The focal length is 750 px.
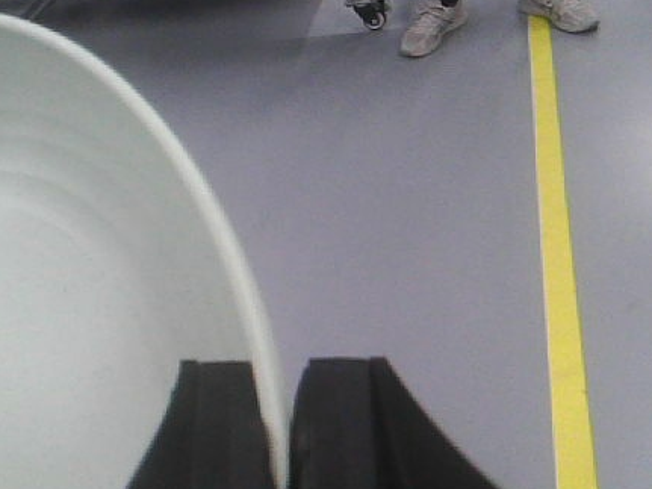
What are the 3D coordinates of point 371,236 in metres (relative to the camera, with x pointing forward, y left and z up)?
(1.579, -0.093, 0.016)

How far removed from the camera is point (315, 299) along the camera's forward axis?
1.47 meters

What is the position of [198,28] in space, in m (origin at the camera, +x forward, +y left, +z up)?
(2.528, 0.441, 0.749)

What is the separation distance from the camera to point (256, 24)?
246.0 cm

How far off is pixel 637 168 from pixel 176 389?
1.64m

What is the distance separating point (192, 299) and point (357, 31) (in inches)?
88.25

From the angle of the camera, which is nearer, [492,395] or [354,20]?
[492,395]

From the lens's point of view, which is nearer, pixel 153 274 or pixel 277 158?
pixel 153 274

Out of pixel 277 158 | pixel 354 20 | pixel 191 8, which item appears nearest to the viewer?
pixel 277 158

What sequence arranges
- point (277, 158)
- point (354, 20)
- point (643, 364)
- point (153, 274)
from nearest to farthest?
point (153, 274) → point (643, 364) → point (277, 158) → point (354, 20)

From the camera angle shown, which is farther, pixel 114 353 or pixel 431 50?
pixel 431 50

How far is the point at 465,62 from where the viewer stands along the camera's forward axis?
6.650 feet

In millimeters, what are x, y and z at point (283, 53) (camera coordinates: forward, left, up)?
(2266, 132, 587)

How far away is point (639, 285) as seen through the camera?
1.36 metres

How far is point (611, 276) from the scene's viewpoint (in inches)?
54.70

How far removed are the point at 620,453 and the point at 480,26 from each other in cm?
138.3

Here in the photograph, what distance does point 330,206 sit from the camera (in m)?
1.67

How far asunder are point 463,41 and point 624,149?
0.65 m

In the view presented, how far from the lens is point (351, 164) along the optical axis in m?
1.78

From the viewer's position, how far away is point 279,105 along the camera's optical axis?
2045mm

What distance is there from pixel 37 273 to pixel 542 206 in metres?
1.47

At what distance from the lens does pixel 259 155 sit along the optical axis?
1.88 m

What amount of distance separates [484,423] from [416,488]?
1.18 meters
